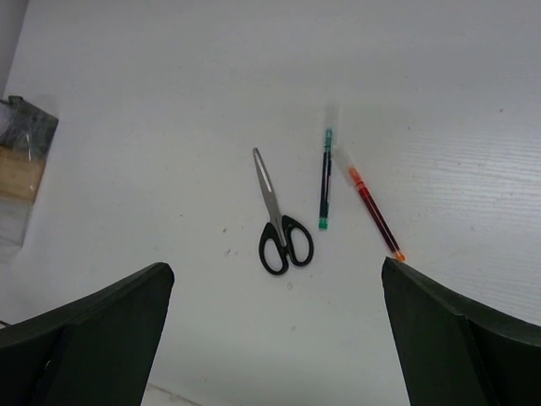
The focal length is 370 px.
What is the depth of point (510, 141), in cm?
34.8
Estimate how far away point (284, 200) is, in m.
0.425
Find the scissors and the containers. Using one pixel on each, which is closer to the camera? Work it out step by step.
Scissors: at (281, 229), depth ≈ 41.6 cm
Containers: at (12, 173), depth ≈ 55.6 cm
Comparison: 41.6 < 55.6
Closer: scissors
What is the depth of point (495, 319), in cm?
8.4
